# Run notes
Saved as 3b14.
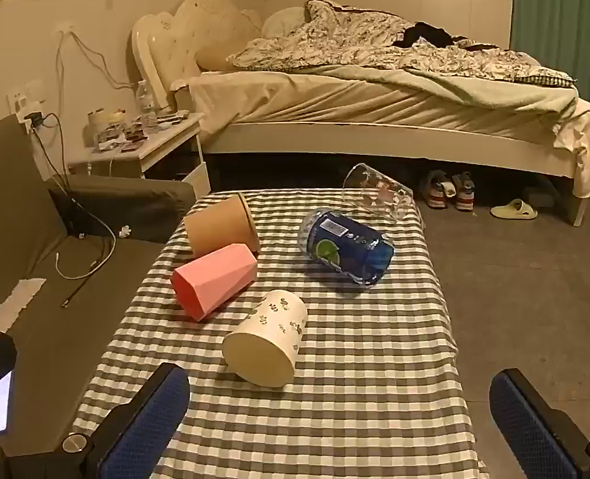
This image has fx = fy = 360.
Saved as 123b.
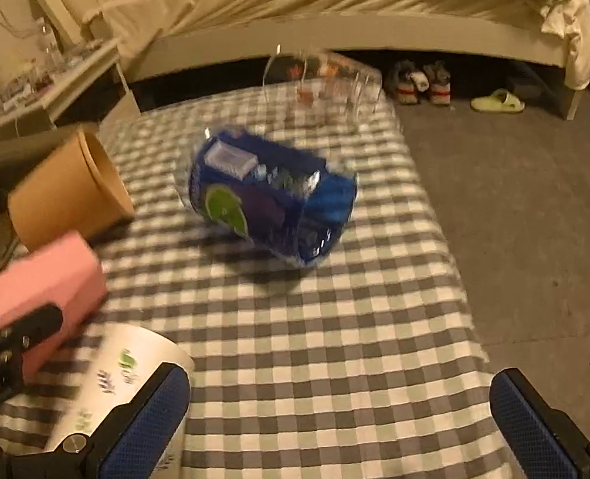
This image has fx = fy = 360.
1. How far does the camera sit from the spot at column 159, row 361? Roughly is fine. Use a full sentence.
The spot at column 159, row 361 lies at roughly 6 inches from the camera.
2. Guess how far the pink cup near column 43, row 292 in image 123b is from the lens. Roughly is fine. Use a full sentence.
Measured from the camera, the pink cup near column 43, row 292 in image 123b is 7 inches away.
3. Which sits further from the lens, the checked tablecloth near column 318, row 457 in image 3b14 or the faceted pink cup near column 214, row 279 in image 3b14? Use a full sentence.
For the faceted pink cup near column 214, row 279 in image 3b14 versus the checked tablecloth near column 318, row 457 in image 3b14, the deeper object is the faceted pink cup.
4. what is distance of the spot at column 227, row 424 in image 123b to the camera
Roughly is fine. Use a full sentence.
The camera is separated from the spot at column 227, row 424 in image 123b by 7 inches.
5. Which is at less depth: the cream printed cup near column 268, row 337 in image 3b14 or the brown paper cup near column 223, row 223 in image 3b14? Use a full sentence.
Comparing the cream printed cup near column 268, row 337 in image 3b14 with the brown paper cup near column 223, row 223 in image 3b14, the nearer to the camera is the cream printed cup.
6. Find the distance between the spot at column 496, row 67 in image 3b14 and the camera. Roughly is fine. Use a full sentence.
The camera sees the spot at column 496, row 67 in image 3b14 at a depth of 49 inches.
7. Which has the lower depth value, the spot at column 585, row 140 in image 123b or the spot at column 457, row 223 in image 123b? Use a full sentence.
Of the spot at column 585, row 140 in image 123b and the spot at column 457, row 223 in image 123b, the one in front from the camera's view is the spot at column 457, row 223 in image 123b.
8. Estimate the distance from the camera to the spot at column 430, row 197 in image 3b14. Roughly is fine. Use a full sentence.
Seen from the camera, the spot at column 430, row 197 in image 3b14 lies at a depth of 61 inches.
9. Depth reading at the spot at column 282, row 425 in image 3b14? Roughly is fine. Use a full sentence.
Along the camera's viewing axis, the spot at column 282, row 425 in image 3b14 is 12 inches out.
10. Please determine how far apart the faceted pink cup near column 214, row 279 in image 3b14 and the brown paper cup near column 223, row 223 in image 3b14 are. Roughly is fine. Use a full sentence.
As the crow flies, the faceted pink cup near column 214, row 279 in image 3b14 to the brown paper cup near column 223, row 223 in image 3b14 is 3 inches.
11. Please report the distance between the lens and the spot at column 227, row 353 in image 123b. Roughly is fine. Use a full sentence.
Looking through the camera, the spot at column 227, row 353 in image 123b is about 8 inches away.
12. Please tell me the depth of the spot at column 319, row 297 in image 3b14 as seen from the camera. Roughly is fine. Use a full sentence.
In camera coordinates, the spot at column 319, row 297 in image 3b14 has a depth of 17 inches.
